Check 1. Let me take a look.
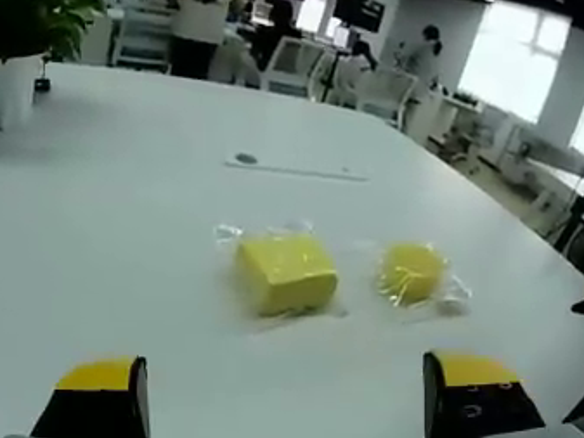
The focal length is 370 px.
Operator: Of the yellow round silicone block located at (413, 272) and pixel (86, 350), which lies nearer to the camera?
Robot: pixel (86, 350)
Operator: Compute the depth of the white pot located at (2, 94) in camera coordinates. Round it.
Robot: 43 cm
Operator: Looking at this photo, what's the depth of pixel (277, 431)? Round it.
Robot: 24 cm
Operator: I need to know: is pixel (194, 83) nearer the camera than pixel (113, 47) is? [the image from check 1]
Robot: yes
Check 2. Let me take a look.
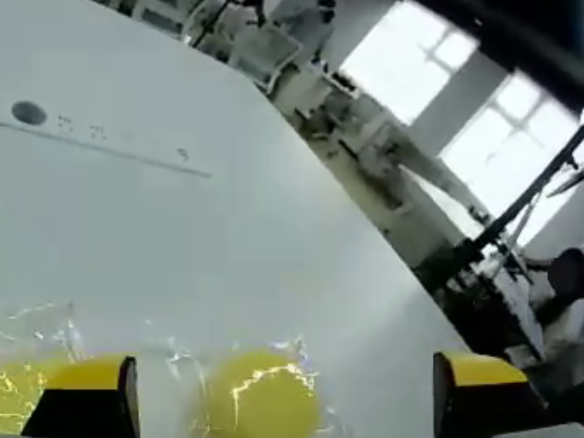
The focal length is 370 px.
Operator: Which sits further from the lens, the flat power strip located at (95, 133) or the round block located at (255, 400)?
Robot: the flat power strip
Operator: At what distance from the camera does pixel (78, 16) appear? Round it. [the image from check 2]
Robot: 57 cm
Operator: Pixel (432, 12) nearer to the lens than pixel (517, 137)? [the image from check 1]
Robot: no
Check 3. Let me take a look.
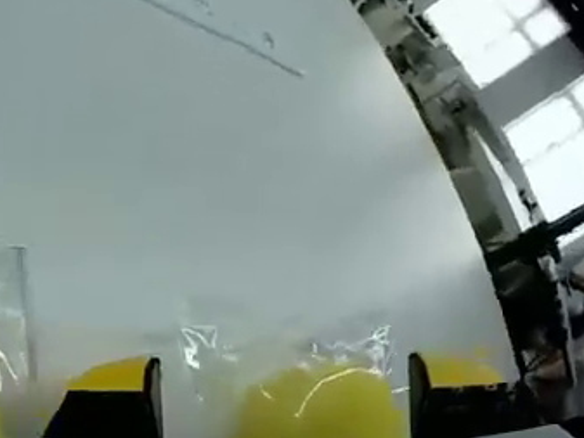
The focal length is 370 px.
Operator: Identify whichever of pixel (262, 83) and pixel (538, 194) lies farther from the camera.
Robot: pixel (538, 194)
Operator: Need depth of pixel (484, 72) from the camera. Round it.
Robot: 424 cm
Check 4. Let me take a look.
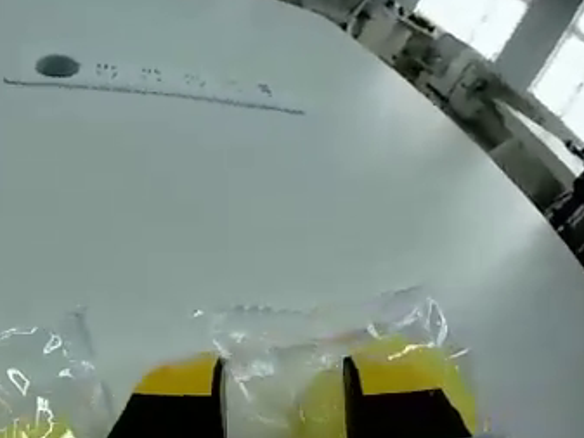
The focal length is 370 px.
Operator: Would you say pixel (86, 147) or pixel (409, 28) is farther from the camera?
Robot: pixel (409, 28)
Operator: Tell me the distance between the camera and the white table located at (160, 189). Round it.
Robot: 22 cm
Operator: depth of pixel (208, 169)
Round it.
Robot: 25 cm
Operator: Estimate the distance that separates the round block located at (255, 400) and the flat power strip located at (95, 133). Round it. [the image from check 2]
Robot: 33 cm
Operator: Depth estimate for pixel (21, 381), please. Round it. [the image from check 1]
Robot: 20 cm
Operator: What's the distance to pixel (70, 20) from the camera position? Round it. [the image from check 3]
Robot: 16 cm
